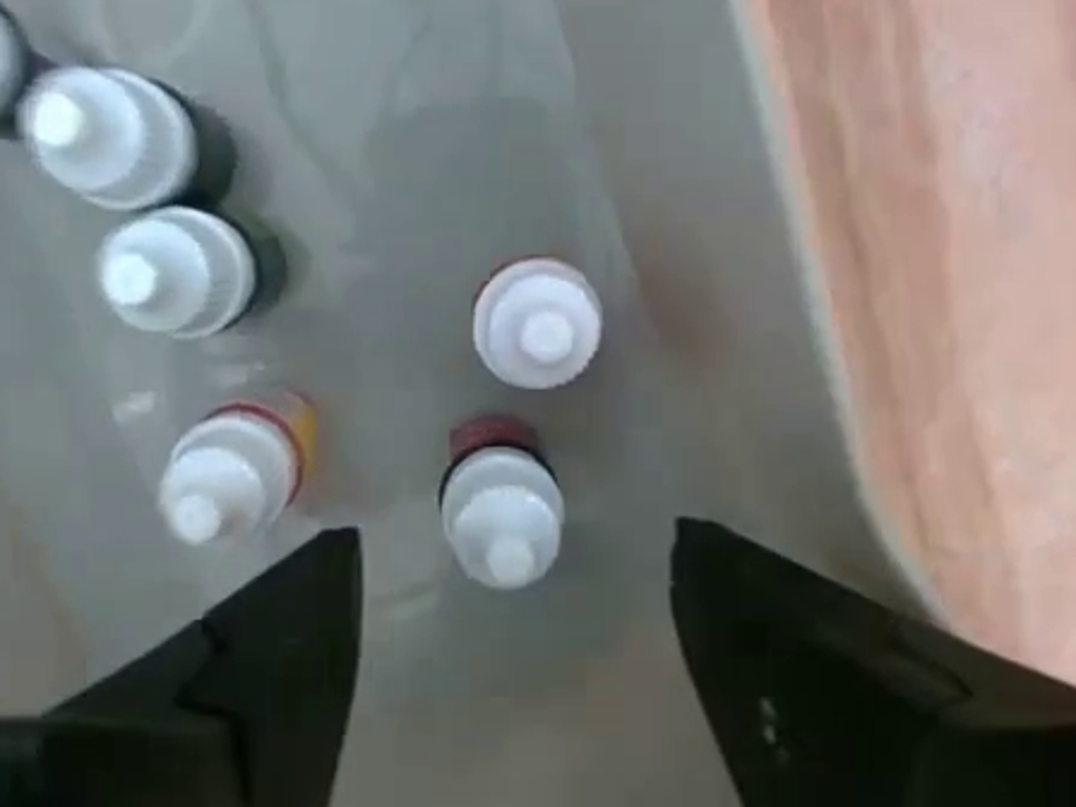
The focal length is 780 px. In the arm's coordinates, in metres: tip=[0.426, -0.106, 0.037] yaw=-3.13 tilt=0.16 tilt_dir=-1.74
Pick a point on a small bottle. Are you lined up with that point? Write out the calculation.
Small bottle: at (536, 303)
Spot straight below the gripper: (509, 538)
Offset right in the image ~ 0.003 m
Offset up in the image ~ 0.033 m
Image right, in the arm's axes = (cos(yaw), sin(yaw)) = (cos(-3.13), sin(-3.13)) = (-1.000, -0.012)
Image up, in the arm's axes = (-sin(yaw), cos(yaw)) = (0.012, -1.000)
Move = offset right * image right + offset up * image up = 0.003 * (-1.000, -0.012) + 0.033 * (0.012, -1.000) = (-0.003, -0.033) m
Goal = tip + move = (0.426, -0.106) + (-0.003, -0.033) = (0.423, -0.139) m
Length of the move = sqrt((-0.003)**2 + (-0.033)**2) = 0.033 m
Lined up (within 0.02 m)? 0.033 >= 0.02, so no
